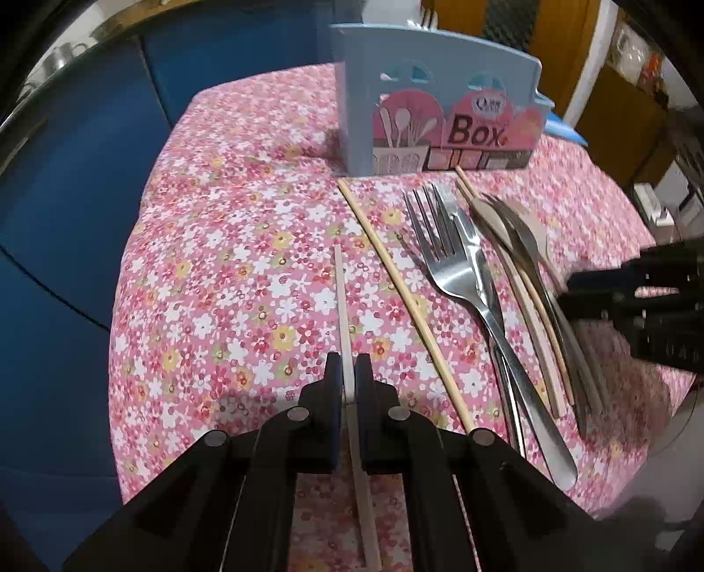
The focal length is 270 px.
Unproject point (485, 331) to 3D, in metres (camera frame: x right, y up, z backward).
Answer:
(0.072, -0.020, -0.132)

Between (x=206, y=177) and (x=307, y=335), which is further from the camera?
(x=206, y=177)

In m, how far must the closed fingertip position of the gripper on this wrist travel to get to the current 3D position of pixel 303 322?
0.032

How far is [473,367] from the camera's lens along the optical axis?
0.405 ft

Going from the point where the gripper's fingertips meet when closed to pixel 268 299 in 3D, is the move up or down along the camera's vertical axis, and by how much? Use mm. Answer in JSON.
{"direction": "up", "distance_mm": 32}

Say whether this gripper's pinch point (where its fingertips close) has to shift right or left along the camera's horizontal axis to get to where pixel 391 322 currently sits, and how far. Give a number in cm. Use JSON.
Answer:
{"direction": "right", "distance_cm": 2.1}

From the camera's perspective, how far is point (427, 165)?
0.613 feet

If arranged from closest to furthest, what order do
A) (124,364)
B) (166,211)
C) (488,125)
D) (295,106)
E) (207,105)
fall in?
(124,364) → (488,125) → (166,211) → (295,106) → (207,105)

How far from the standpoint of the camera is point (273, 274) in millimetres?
147

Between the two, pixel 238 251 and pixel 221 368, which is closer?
pixel 221 368

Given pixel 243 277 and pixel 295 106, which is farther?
pixel 295 106

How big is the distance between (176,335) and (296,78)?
382 millimetres

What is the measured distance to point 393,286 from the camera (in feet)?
0.474

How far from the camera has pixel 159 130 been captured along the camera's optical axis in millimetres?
348

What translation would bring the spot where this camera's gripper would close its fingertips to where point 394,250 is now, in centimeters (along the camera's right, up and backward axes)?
(2.6, 6.0, -2.4)

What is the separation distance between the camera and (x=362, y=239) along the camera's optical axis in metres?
0.157

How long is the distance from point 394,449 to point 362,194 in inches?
6.09

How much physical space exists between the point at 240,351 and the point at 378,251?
0.093m

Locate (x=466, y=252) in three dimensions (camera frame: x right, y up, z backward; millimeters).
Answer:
(68, 24, -149)

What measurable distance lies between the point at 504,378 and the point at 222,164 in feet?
0.851

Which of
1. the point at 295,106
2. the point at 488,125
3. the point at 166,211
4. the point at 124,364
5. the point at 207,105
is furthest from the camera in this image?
the point at 207,105

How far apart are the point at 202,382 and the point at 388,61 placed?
20.8 centimetres

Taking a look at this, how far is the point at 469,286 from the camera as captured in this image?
0.137 metres

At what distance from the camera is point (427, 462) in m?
0.058

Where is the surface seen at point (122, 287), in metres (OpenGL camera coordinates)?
(-0.167, 0.004, -0.145)

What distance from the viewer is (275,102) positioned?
0.839 feet

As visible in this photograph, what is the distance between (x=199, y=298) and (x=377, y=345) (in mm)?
105
